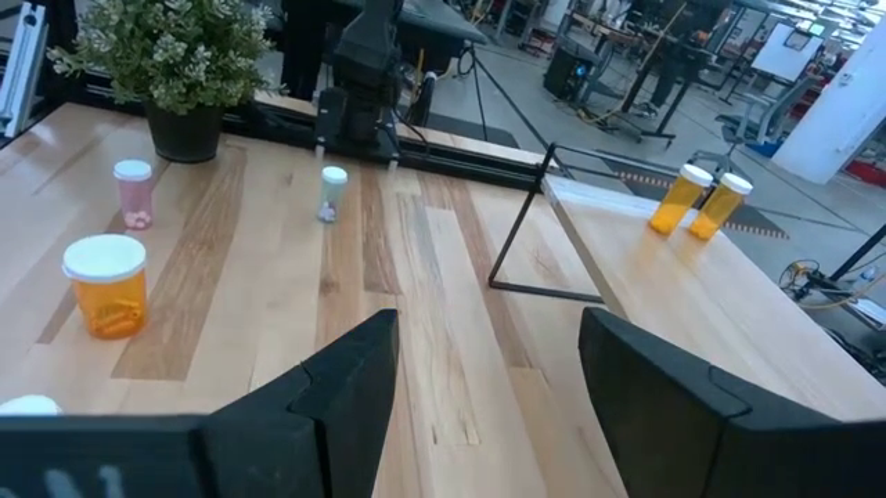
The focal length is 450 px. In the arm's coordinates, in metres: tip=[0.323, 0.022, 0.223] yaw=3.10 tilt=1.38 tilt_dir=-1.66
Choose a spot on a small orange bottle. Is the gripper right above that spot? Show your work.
Small orange bottle: at (694, 180)
Where the gripper would land: below the image
Offset right in the image ~ 0.210 m
Offset up in the image ~ 0.271 m
Image right, in the arm's axes = (cos(yaw), sin(yaw)) = (cos(3.10), sin(3.10)) = (-0.999, 0.042)
Image up, in the arm's axes = (-sin(yaw), cos(yaw)) = (-0.042, -0.999)
Move = offset right * image right + offset up * image up = 0.210 * (-0.999, 0.042) + 0.271 * (-0.042, -0.999) = (-0.221, -0.262) m
Goal = tip + move = (0.323, 0.022) + (-0.221, -0.262) = (0.102, -0.240) m
Length of the move = sqrt((-0.221)**2 + (-0.262)**2) = 0.343 m
Lined up (within 0.02 m)? 0.343 >= 0.02, so no
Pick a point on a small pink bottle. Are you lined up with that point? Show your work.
Small pink bottle: at (130, 170)
Where the gripper would land: below the image
Offset right in the image ~ -0.264 m
Offset up in the image ~ 0.279 m
Image right, in the arm's axes = (cos(yaw), sin(yaw)) = (cos(3.10), sin(3.10)) = (-0.999, 0.042)
Image up, in the arm's axes = (-sin(yaw), cos(yaw)) = (-0.042, -0.999)
Move = offset right * image right + offset up * image up = -0.264 * (-0.999, 0.042) + 0.279 * (-0.042, -0.999) = (0.252, -0.290) m
Goal = tip + move = (0.323, 0.022) + (0.252, -0.290) = (0.575, -0.268) m
Length of the move = sqrt(0.252**2 + (-0.290)**2) = 0.384 m
Lined up (within 0.02 m)? 0.384 >= 0.02, so no
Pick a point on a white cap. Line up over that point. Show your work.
White cap: at (105, 257)
Where the gripper would land: below the image
Offset right in the image ~ -0.213 m
Offset up in the image ~ 0.164 m
Image right, in the arm's axes = (cos(yaw), sin(yaw)) = (cos(3.10), sin(3.10)) = (-0.999, 0.042)
Image up, in the arm's axes = (-sin(yaw), cos(yaw)) = (-0.042, -0.999)
Move = offset right * image right + offset up * image up = -0.213 * (-0.999, 0.042) + 0.164 * (-0.042, -0.999) = (0.206, -0.173) m
Goal = tip + move = (0.323, 0.022) + (0.206, -0.173) = (0.529, -0.151) m
Length of the move = sqrt(0.206**2 + (-0.173)**2) = 0.269 m
Already lined up (within 0.02 m)? 0.269 >= 0.02, so no
